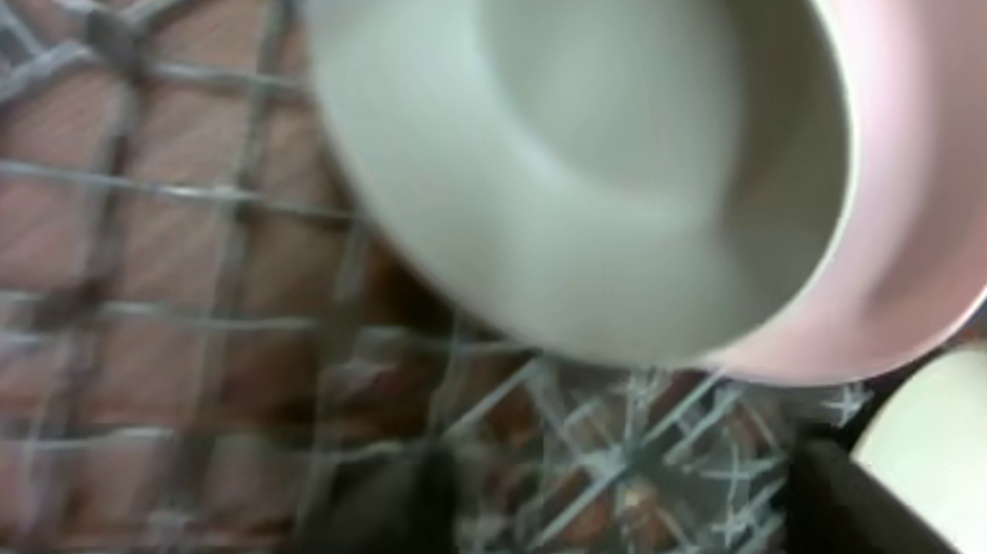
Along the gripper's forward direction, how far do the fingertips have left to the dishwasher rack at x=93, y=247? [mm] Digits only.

156

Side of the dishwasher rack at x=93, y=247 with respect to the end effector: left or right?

left

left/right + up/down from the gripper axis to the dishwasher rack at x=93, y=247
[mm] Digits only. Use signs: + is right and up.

(-167, -56)

